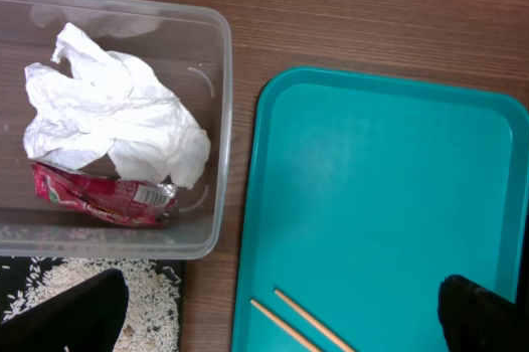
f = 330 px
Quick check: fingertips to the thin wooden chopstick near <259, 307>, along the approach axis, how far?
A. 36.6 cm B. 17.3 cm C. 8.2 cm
B.
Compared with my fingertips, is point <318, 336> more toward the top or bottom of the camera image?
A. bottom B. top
A.
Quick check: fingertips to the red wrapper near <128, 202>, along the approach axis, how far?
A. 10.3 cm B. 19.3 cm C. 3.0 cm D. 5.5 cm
B.
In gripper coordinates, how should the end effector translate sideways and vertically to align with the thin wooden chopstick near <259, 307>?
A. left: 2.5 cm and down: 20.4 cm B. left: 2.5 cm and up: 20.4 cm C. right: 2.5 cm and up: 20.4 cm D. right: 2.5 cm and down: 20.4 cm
A.
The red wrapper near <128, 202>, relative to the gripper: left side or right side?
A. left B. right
A.
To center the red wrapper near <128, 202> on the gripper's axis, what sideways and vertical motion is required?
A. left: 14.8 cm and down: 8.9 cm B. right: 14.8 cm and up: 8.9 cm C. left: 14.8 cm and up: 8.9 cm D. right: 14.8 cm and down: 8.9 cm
A.
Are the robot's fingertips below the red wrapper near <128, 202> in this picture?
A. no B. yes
B.
